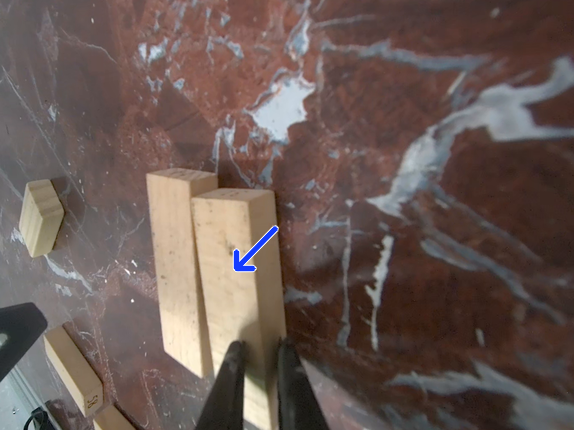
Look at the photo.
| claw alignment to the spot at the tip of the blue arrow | Left: 6 mm, up: 26 mm |
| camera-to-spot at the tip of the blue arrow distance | 90 mm |
